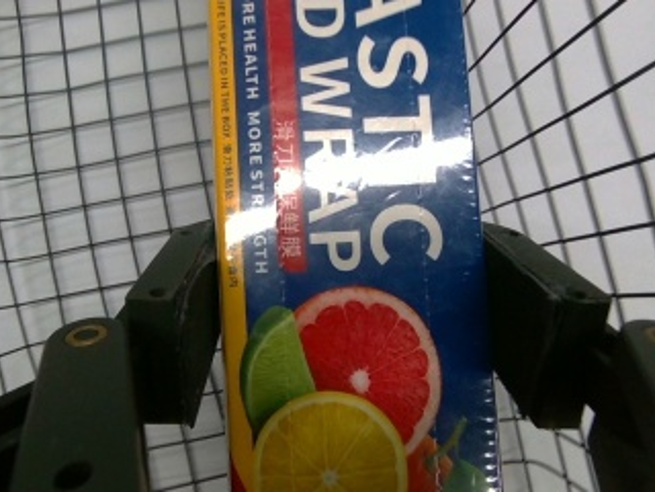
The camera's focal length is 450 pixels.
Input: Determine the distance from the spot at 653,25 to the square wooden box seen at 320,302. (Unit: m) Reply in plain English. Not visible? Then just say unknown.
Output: unknown
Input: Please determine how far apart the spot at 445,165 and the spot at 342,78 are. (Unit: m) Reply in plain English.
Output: Looks like 0.024 meters.
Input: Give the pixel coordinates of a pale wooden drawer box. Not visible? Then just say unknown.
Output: unknown
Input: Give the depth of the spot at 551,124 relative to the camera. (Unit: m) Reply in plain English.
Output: About 0.165 meters from the camera.
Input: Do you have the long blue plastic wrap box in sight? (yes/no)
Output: Yes
